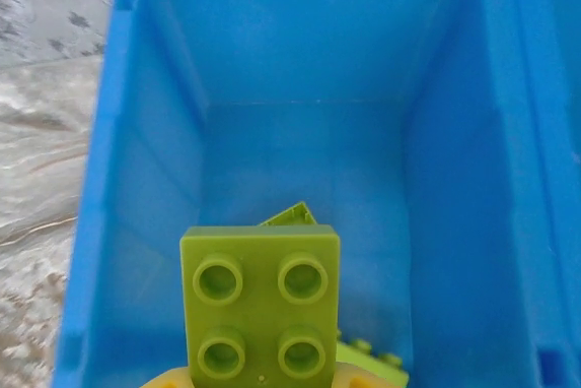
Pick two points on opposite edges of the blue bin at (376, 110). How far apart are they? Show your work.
Actual span ≈ 15.2 cm
Edge pixels: (84, 189), (556, 241)
Apparent span = √((556 - 84)² + (241 - 189)²) = 475 px
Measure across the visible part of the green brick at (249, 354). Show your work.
Actual span ≈ 3.0 cm
Edge pixels: (188, 354), (335, 354)
Apparent span = 335 - 188 = 147 px
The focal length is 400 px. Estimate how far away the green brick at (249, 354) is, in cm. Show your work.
Distance = focal length · actual span / apparent span = 400 · 3.0 / 147 = 8.2 cm
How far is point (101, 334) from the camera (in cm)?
13.2
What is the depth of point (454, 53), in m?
0.167
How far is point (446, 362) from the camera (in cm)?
17.0
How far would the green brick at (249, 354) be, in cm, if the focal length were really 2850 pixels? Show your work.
Distance = focal length · actual span / apparent span = 2850 · 3.0 / 147 = 58.2 cm
